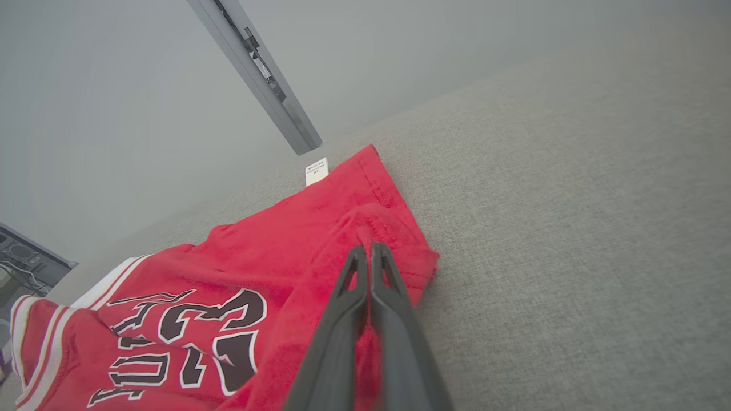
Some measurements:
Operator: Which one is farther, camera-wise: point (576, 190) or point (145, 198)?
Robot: Point (145, 198)
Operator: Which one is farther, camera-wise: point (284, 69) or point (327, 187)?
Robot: Point (284, 69)
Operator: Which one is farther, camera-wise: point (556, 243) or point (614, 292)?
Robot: Point (556, 243)
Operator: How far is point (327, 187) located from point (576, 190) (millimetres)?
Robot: 177 mm
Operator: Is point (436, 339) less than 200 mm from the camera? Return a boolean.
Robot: True
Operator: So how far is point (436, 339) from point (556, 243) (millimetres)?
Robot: 80 mm
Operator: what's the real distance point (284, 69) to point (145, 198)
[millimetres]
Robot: 546 mm
